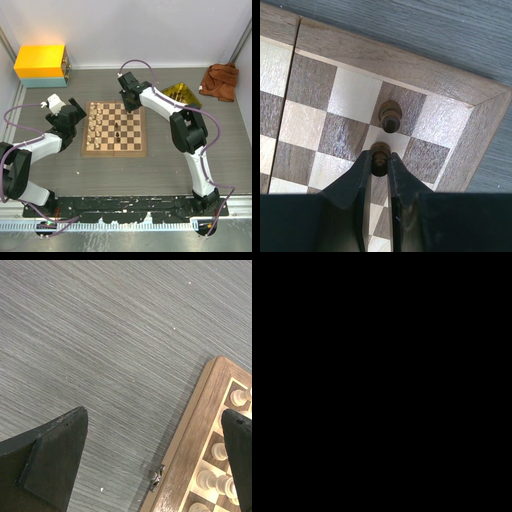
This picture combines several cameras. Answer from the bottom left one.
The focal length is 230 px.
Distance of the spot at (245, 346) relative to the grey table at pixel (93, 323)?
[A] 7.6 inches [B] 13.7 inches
[A] 7.6 inches
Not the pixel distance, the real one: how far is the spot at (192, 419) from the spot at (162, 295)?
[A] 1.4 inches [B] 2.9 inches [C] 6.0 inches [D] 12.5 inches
[C] 6.0 inches
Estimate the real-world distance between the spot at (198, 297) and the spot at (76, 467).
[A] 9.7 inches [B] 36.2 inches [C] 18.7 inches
[A] 9.7 inches
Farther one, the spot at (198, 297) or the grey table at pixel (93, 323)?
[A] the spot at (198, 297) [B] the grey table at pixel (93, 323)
[A] the spot at (198, 297)
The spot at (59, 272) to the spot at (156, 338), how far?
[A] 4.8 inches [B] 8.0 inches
[A] 4.8 inches
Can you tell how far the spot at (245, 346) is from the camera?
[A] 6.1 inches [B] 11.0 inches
[B] 11.0 inches
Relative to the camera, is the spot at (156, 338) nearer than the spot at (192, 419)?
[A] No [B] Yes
[A] No
